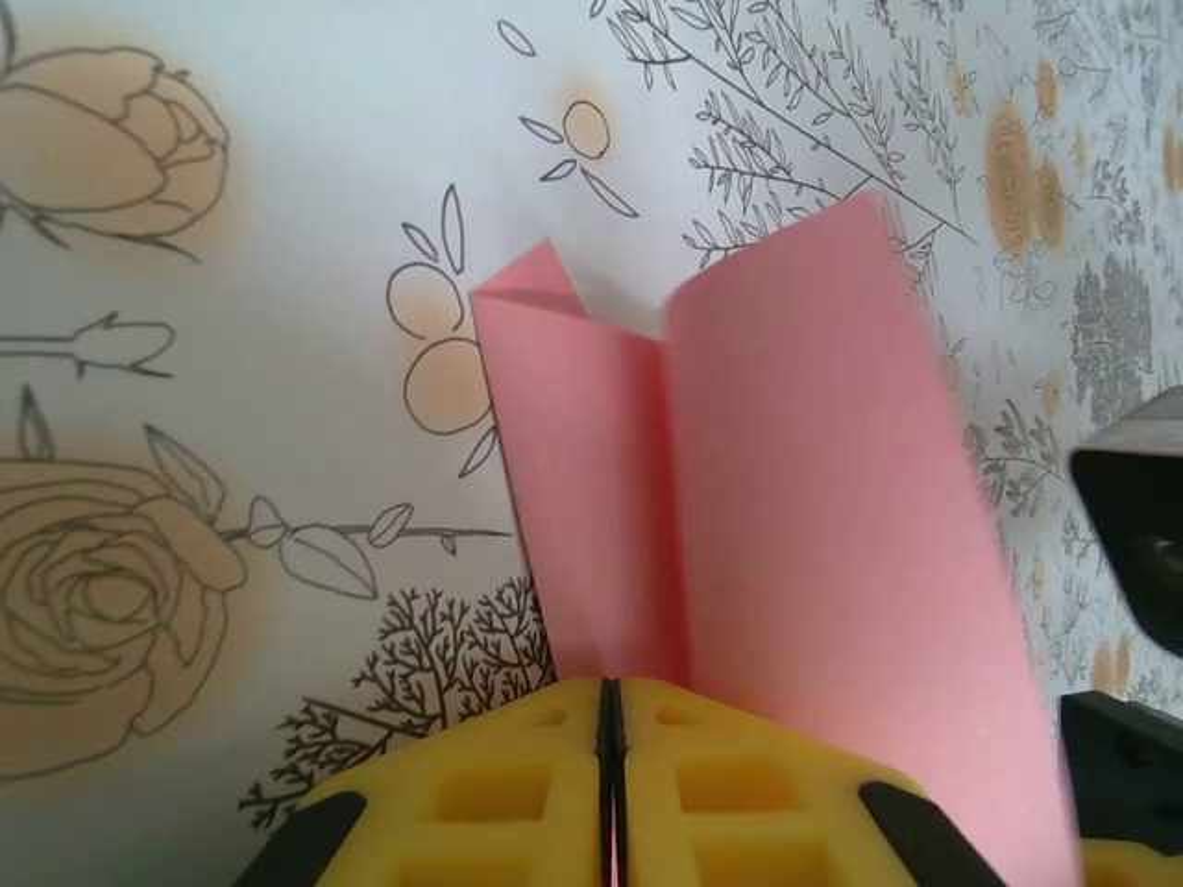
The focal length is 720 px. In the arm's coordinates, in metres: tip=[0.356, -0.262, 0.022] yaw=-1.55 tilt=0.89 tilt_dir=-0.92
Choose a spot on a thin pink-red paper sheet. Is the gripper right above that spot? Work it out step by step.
Thin pink-red paper sheet: pixel (758, 531)
Where the gripper would land: (574, 696)
Offset right in the image ~ 0.007 m
Offset up in the image ~ 0.024 m
Image right, in the arm's axes = (cos(yaw), sin(yaw)) = (cos(-1.55), sin(-1.55)) = (0.021, -1.000)
Image up, in the arm's axes = (-sin(yaw), cos(yaw)) = (1.000, 0.021)
Move = offset right * image right + offset up * image up = 0.007 * (0.021, -1.000) + 0.024 * (1.000, 0.021) = (0.024, -0.006) m
Target = tip + move = (0.356, -0.262) + (0.024, -0.006) = (0.380, -0.268) m
Length of the move = sqrt(0.024**2 + (-0.006)**2) = 0.025 m
Lined up (within 0.02 m)? 0.025 >= 0.02, so no
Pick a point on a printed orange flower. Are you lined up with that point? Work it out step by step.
Printed orange flower: pixel (1008, 152)
Where the gripper would land: (574, 696)
Offset right in the image ~ 0.177 m
Offset up in the image ~ 0.126 m
Image right, in the arm's axes = (cos(yaw), sin(yaw)) = (cos(-1.55), sin(-1.55)) = (0.021, -1.000)
Image up, in the arm's axes = (-sin(yaw), cos(yaw)) = (1.000, 0.021)
Move = offset right * image right + offset up * image up = 0.177 * (0.021, -1.000) + 0.126 * (1.000, 0.021) = (0.130, -0.174) m
Target = tip + move = (0.356, -0.262) + (0.130, -0.174) = (0.486, -0.436) m
Length of the move = sqrt(0.130**2 + (-0.174)**2) = 0.217 m
Lined up (within 0.02 m)? 0.217 >= 0.02, so no
